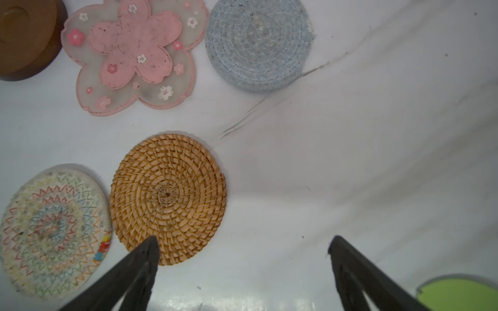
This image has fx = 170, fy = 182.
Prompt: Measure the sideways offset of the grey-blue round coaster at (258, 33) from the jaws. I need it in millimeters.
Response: Right: 18 millimeters

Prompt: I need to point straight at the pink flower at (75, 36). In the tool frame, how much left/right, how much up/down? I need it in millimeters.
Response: Left: 174 millimeters, then up: 103 millimeters

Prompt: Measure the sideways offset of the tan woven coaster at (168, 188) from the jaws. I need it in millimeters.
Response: Left: 65 millimeters

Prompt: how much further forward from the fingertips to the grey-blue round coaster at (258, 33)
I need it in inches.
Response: About 5.3 inches

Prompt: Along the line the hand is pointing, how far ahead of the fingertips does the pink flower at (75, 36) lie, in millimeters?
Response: About 154 millimeters

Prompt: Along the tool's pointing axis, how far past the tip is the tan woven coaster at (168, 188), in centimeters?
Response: About 6.4 centimeters

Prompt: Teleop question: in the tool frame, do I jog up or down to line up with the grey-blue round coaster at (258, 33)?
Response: Up

